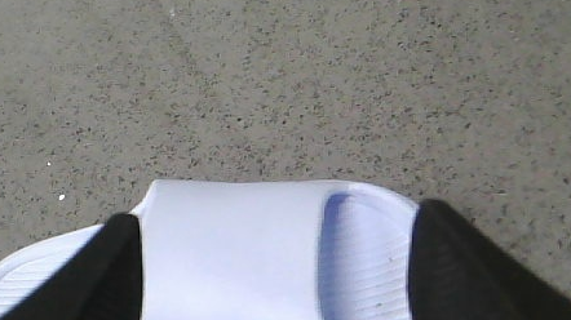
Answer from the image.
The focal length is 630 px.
[INFO] hand-cam up/down offset from the tool axis to the slipper @ 274,297: 88 millimetres down.
[INFO] the slipper @ 274,297 depth along approach from the gripper tips: 94 millimetres.
